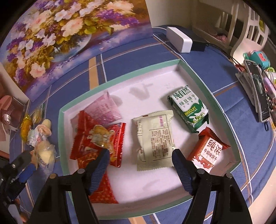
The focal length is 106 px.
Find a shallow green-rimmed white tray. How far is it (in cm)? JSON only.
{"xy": [198, 81], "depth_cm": 16.6}
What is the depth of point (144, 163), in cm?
13.7
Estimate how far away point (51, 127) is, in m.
0.22
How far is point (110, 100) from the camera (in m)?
0.17
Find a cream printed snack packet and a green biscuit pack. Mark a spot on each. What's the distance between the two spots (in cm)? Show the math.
Cream printed snack packet: pixel (153, 137), depth ≈ 14.2 cm
Green biscuit pack: pixel (189, 108), depth ≈ 14.7 cm
Difference across the image ≈ 7.0 cm
Depth difference = 14.7 - 14.2 = 0.5 cm
Total distance = sqrt(difference across the image^2 + depth difference^2) = sqrt(7.0^2 + 0.5^2) = 7.0 cm
